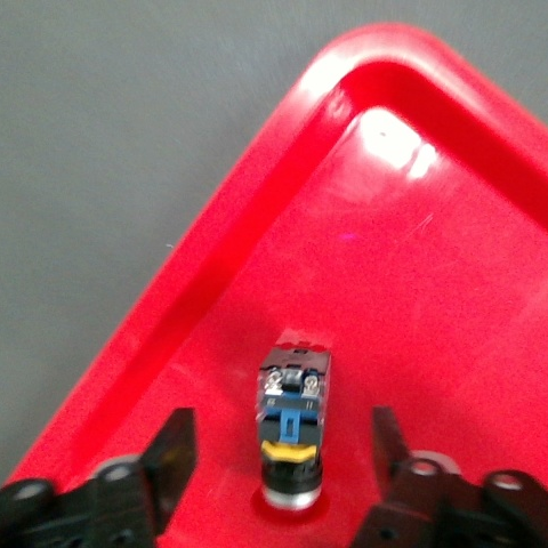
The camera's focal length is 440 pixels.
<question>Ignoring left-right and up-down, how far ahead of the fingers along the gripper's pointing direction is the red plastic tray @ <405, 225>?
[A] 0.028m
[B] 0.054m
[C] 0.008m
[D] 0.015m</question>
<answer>[B] 0.054m</answer>
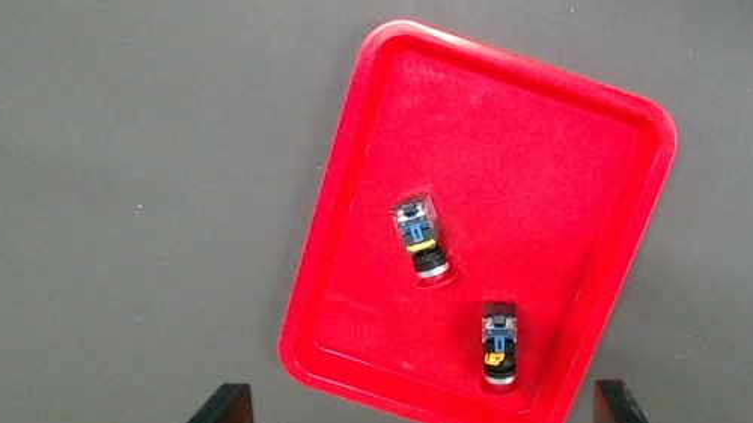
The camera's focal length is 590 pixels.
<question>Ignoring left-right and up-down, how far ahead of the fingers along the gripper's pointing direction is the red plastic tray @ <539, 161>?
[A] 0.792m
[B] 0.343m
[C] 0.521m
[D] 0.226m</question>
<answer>[B] 0.343m</answer>
